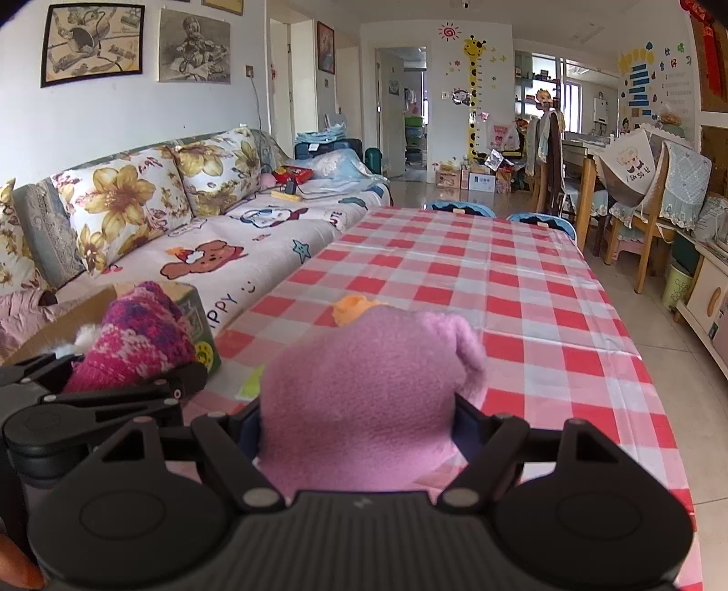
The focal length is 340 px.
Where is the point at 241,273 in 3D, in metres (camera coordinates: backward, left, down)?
(-0.778, 0.289, -0.111)

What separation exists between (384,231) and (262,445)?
705 millimetres

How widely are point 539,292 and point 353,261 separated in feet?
1.077

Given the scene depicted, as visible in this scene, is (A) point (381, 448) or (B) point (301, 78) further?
(B) point (301, 78)

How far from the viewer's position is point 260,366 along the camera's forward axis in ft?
1.157

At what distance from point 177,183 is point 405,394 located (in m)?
1.281

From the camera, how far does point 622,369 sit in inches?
12.88

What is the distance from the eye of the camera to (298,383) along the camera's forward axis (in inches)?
4.23

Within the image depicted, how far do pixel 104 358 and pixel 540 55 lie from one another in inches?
194.96

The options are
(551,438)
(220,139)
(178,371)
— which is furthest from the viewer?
(220,139)

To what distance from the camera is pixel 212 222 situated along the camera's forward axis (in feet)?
3.783

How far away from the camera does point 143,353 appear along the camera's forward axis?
0.610ft

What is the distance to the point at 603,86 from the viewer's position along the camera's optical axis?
302.0 cm

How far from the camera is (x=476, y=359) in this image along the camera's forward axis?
0.132 meters

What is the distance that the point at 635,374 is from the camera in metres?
0.316

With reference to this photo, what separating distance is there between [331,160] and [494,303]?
5.126 feet

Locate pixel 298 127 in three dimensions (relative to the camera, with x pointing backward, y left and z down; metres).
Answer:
(-2.648, 0.567, -1.710)

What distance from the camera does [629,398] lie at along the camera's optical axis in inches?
11.24

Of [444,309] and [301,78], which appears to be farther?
[301,78]

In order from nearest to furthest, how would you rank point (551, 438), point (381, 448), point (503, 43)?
point (551, 438) → point (381, 448) → point (503, 43)

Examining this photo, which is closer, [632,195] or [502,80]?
[632,195]

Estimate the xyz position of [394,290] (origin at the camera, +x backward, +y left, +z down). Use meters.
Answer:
(-0.510, -0.048, -0.045)
